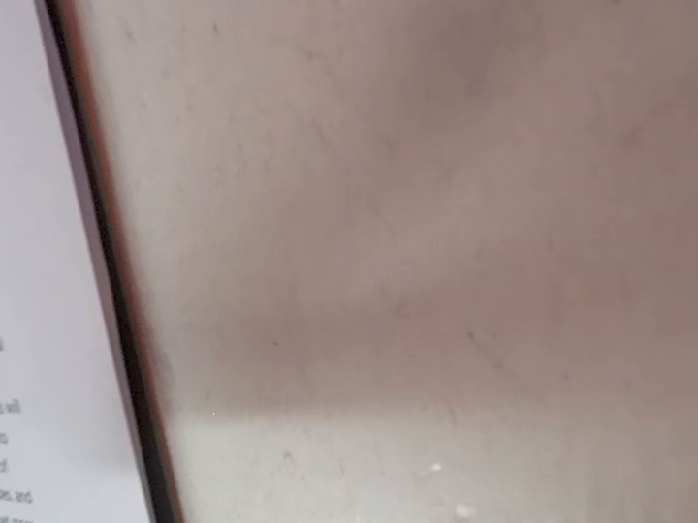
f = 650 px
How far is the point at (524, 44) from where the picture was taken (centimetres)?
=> 9.0 cm.
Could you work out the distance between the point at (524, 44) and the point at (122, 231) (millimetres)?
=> 73 mm.
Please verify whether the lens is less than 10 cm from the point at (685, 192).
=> Yes.
